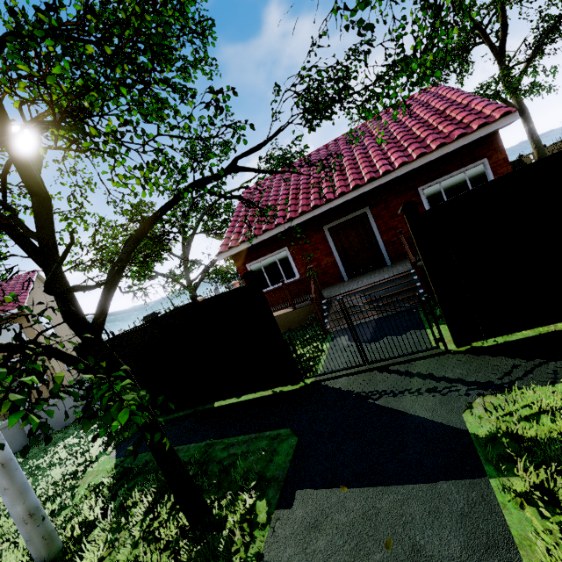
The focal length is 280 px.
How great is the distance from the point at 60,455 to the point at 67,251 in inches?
351

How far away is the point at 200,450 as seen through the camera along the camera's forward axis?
5234 millimetres

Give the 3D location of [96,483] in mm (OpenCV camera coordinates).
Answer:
(-3800, 4161, 5777)

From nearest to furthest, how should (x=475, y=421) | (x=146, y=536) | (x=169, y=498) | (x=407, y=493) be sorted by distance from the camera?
(x=407, y=493), (x=475, y=421), (x=146, y=536), (x=169, y=498)

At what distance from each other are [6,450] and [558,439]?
21.8 feet

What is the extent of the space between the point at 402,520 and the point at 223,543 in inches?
78.2

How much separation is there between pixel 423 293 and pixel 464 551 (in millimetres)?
5912

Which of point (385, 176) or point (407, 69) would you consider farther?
point (385, 176)

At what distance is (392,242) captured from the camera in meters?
9.95

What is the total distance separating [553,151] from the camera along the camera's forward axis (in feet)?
58.9

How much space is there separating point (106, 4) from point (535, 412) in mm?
6340

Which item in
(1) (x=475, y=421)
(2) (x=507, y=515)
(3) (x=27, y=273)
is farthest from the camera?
(3) (x=27, y=273)

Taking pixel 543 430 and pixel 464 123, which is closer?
pixel 543 430

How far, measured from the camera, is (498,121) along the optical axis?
7840 millimetres

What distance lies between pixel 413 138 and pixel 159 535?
11.8m

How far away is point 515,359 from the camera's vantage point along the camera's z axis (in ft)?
13.2

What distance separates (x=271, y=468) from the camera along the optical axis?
13.2ft

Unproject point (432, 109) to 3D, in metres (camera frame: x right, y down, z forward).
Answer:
(5.71, -6.47, 10.59)

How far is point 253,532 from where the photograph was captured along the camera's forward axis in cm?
320

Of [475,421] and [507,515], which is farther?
[475,421]

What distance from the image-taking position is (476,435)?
317 centimetres

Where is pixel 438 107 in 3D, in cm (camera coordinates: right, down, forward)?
(576, -634, 1027)

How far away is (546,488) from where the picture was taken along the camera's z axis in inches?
92.7
